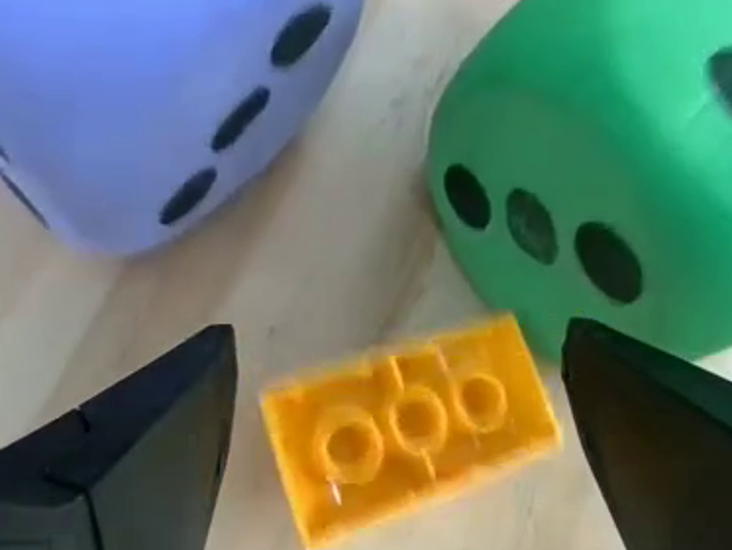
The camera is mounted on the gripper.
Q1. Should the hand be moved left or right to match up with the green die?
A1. Right

